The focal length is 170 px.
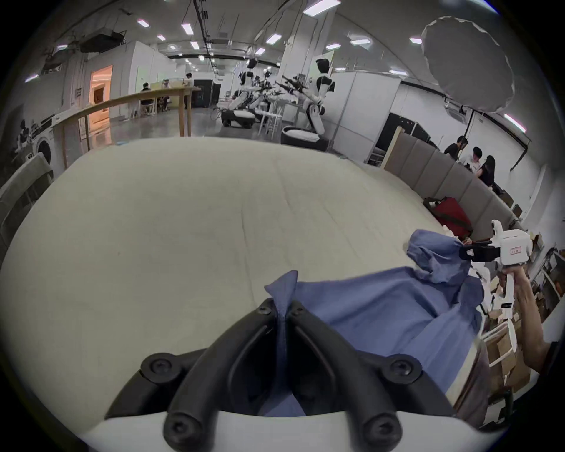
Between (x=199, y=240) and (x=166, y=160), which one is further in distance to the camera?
(x=166, y=160)

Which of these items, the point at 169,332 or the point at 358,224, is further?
the point at 358,224

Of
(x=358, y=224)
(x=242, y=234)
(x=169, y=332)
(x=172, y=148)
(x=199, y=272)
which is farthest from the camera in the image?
(x=172, y=148)

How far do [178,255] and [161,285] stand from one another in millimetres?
54

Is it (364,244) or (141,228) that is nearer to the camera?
(141,228)

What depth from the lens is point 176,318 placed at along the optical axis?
151 millimetres

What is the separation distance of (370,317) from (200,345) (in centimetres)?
21.1

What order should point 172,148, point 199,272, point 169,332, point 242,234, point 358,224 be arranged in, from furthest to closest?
point 172,148
point 358,224
point 242,234
point 199,272
point 169,332

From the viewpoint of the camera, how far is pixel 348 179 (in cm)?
65.2

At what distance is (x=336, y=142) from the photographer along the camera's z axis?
3.002 meters

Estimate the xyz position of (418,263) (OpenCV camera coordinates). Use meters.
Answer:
(0.346, 0.095, 0.327)

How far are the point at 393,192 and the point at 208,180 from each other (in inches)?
32.79

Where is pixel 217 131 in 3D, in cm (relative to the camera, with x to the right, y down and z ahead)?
(-122.5, -179.2, 267.3)

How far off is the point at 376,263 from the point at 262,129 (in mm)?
3720

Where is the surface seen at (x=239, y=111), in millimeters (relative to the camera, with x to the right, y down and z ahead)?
(-869, -2312, 2776)

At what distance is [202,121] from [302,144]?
9.491 feet

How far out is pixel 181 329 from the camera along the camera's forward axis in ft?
0.472

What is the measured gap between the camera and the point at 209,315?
168 mm

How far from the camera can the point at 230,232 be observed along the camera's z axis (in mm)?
275

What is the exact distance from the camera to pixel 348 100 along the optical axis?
245.2 cm

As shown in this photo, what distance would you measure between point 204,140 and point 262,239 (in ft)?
2.130

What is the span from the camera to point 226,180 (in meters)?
0.407

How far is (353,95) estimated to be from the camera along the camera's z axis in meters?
2.318
